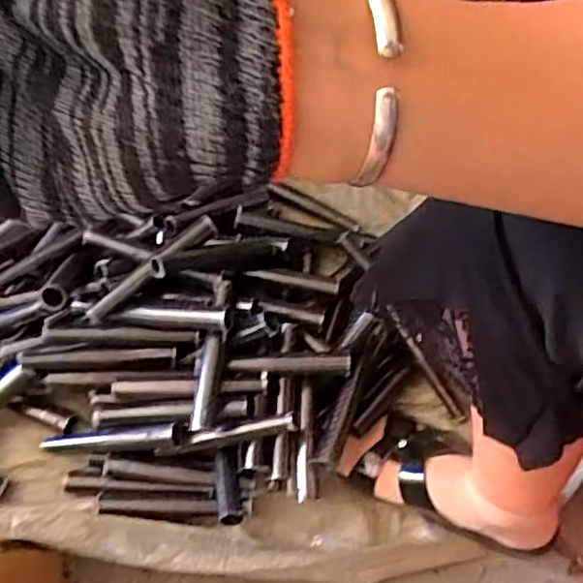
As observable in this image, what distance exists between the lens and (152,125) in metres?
0.164

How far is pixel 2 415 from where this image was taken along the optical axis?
25.50 inches

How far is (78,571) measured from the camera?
1.978ft

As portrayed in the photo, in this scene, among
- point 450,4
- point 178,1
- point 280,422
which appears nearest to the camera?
point 178,1

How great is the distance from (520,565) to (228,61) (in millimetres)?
627

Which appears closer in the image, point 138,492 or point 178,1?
point 178,1

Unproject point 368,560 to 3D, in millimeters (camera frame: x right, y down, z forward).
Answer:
(73, 256, 594)

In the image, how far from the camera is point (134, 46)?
154mm

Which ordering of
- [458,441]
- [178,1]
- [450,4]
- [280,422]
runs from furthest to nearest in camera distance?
[458,441]
[280,422]
[450,4]
[178,1]

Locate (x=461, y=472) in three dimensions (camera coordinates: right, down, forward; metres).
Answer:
(0.162, 0.172, 0.592)

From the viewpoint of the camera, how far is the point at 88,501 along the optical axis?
0.617m

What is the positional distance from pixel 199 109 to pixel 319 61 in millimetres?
35

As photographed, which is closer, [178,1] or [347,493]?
[178,1]

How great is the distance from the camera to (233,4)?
6.15 inches

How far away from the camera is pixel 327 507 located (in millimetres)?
639

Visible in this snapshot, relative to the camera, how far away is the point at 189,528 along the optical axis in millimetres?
596

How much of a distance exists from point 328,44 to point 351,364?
1.541 ft

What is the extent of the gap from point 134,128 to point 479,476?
45.4 centimetres

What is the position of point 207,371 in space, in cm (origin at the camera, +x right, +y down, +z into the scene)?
(-7.8, 7.5, 58.3)

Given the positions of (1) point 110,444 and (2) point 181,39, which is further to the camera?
(1) point 110,444

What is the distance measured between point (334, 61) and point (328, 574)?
20.88 inches

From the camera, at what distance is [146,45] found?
0.504 ft

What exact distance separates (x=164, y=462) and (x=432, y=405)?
0.288m
